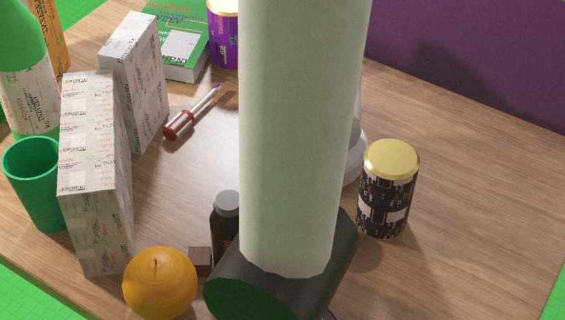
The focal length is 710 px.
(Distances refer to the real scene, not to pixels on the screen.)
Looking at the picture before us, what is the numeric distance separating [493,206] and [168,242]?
16.68 inches

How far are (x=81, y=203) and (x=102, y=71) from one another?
7.73 inches

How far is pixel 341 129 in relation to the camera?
47.4 centimetres

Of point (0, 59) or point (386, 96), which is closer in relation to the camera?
point (0, 59)

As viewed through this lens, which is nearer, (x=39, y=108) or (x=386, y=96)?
(x=39, y=108)

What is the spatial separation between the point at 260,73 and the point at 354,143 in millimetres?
466

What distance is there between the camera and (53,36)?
41.34 inches

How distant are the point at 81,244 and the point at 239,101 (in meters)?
0.40

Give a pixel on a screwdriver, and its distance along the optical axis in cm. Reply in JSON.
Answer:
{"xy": [186, 117], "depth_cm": 100.4}

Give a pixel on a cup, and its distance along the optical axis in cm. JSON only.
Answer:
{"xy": [39, 188], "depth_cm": 81.7}

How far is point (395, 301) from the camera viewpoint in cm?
83.2

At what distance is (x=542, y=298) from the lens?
836mm

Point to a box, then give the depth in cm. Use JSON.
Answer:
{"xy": [96, 173], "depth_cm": 75.7}

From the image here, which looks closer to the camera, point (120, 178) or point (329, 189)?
point (329, 189)

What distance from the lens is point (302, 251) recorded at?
561 mm

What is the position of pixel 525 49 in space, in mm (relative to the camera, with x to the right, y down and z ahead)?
(397, -181, 1155)

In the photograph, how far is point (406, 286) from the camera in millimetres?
846

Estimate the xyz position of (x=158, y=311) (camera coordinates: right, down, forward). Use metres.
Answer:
(-0.134, 0.164, 0.767)

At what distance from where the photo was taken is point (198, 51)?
1.09 meters

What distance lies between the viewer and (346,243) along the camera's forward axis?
639 millimetres

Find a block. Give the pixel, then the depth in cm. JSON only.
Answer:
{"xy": [201, 260], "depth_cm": 83.6}
